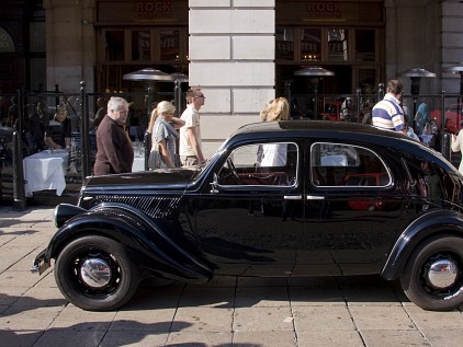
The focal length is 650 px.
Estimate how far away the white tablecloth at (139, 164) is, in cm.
1076.6
